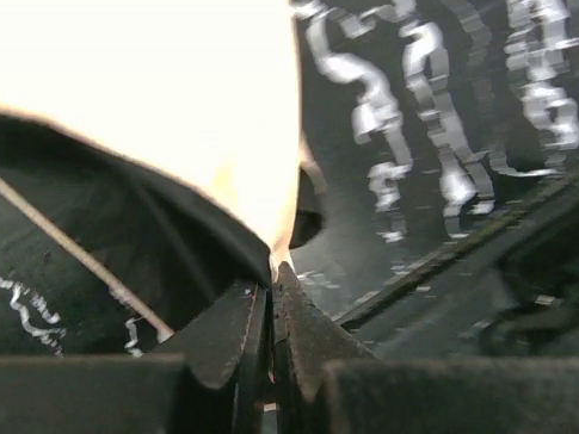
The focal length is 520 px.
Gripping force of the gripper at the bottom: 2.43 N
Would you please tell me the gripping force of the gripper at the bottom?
2.43 N
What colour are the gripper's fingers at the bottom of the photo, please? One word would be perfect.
Black
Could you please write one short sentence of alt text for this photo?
A dark gripper pinches pale material in front of dark surfaces with white squiggly markings.
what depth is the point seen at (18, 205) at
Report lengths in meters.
Roughly 0.203 m.
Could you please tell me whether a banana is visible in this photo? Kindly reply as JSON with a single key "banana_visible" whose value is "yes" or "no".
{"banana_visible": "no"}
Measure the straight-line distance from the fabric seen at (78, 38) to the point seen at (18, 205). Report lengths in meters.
They're about 0.072 m apart.
